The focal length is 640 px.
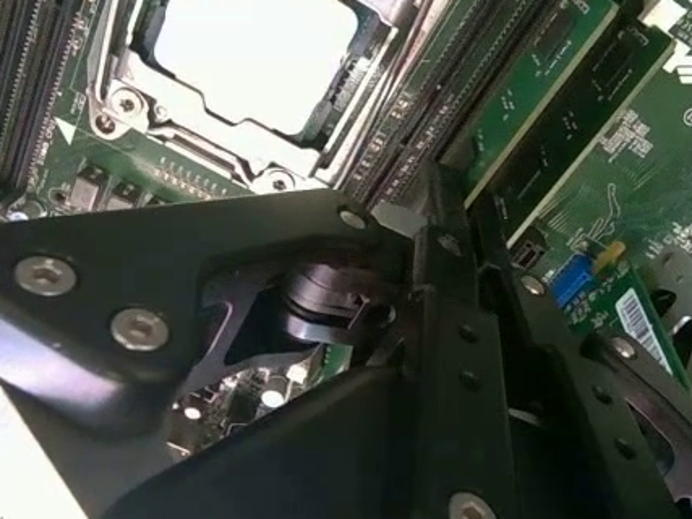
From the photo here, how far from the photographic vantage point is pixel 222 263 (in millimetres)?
93

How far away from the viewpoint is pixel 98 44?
175 mm

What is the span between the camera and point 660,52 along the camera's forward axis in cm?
12.8

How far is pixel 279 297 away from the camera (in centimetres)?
11.4

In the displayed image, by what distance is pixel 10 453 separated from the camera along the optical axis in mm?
75

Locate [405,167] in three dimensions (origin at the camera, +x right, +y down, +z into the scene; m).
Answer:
(0.017, -0.026, 0.182)

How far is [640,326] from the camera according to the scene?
153mm

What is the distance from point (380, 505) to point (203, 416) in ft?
0.60

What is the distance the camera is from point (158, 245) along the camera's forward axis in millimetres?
90

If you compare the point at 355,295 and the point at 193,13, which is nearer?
the point at 355,295

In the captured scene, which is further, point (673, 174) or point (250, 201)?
point (673, 174)

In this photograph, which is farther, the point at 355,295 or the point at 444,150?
the point at 444,150

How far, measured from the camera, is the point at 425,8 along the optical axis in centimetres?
15.6

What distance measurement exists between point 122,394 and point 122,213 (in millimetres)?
31

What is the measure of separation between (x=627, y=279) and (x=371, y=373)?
0.350 ft

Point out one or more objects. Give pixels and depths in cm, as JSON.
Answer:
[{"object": "processor socket", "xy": [279, 23], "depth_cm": 15.9}]

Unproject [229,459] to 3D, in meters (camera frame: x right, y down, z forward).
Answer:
(-0.012, 0.021, 0.070)

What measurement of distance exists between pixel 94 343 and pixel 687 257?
0.457 ft
